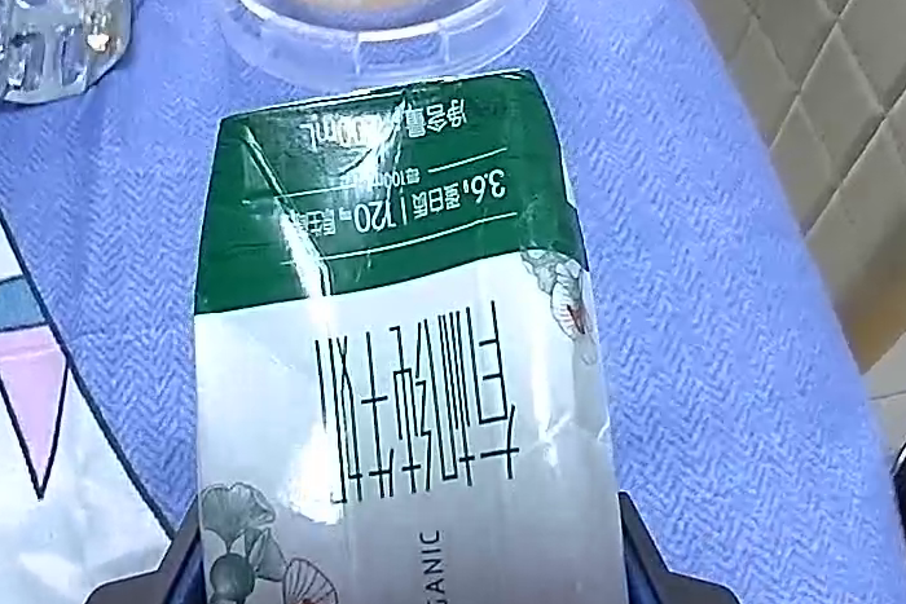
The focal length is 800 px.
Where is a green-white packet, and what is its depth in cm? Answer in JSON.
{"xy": [409, 514], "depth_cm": 9.7}
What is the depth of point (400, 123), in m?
0.11
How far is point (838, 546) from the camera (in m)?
0.14
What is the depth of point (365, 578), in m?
0.10
